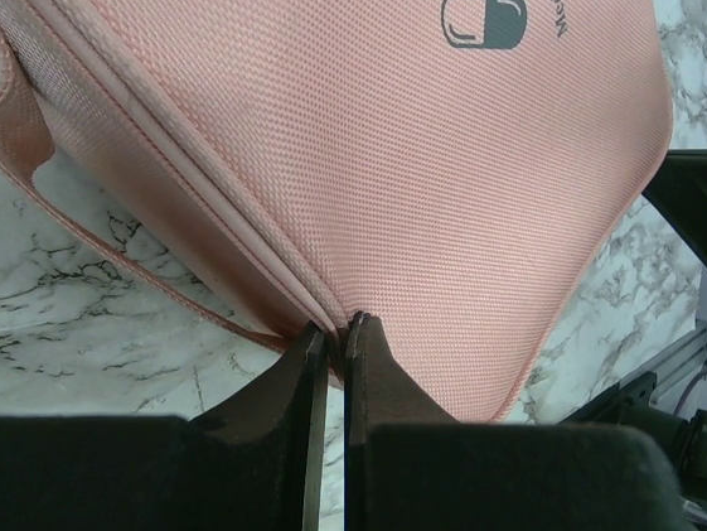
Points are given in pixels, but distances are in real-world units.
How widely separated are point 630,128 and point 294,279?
0.18 metres

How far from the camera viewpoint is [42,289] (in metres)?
0.17

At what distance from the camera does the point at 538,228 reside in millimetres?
185

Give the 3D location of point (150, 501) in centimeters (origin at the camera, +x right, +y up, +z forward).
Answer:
(-1.3, -1.5, 3.0)

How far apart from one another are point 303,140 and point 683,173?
0.760 feet

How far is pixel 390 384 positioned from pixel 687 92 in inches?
23.71

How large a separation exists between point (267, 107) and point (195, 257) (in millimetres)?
58

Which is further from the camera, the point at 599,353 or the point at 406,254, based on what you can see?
the point at 599,353

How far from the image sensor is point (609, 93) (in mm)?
203

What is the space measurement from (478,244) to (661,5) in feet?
1.45

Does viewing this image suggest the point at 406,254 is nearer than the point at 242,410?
No

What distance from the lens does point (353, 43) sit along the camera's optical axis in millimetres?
129

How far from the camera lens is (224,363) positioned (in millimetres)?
220

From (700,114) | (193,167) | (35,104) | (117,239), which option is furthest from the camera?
(700,114)

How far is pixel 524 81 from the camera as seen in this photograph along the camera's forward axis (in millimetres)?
170

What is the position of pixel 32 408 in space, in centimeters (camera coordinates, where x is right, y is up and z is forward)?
(-11.4, -5.0, 17.5)

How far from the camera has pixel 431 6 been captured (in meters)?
0.14

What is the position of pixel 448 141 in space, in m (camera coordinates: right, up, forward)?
(0.029, 0.038, 0.153)

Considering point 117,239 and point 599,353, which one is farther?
point 599,353

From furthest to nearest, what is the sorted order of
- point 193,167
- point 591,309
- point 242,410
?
point 591,309, point 193,167, point 242,410

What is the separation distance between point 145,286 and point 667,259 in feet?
1.92

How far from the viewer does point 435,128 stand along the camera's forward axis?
0.491 ft

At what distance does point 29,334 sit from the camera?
0.17 metres
